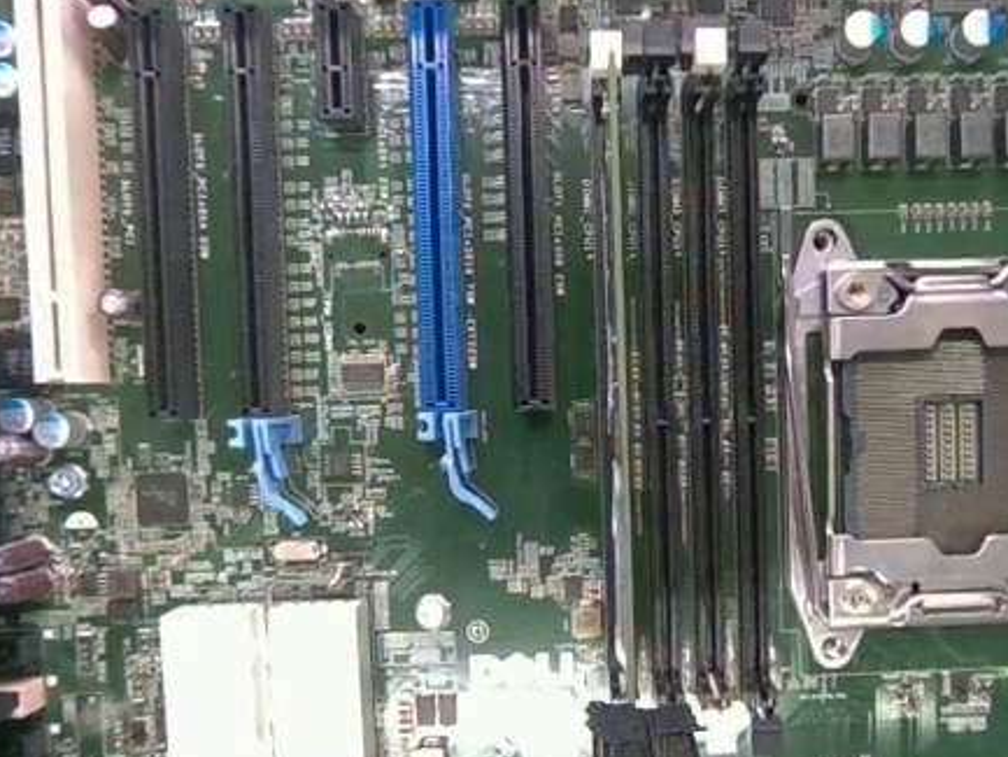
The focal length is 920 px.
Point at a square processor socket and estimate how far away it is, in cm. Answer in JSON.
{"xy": [971, 448], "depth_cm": 21.2}
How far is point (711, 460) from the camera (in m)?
0.211
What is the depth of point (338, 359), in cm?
21.1
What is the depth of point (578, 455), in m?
0.213
